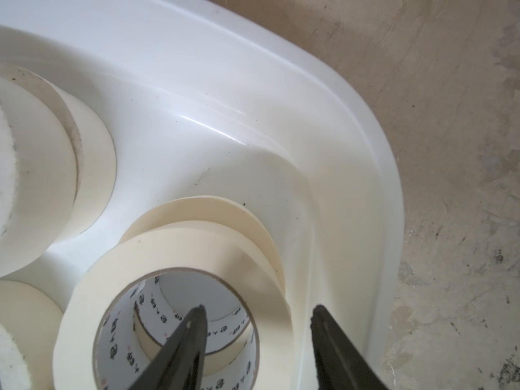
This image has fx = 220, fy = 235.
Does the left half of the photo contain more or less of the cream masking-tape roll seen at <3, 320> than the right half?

more

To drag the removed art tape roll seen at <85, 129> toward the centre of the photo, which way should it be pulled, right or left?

right

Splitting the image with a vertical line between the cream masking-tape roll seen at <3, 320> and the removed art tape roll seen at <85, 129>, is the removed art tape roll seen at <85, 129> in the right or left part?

right

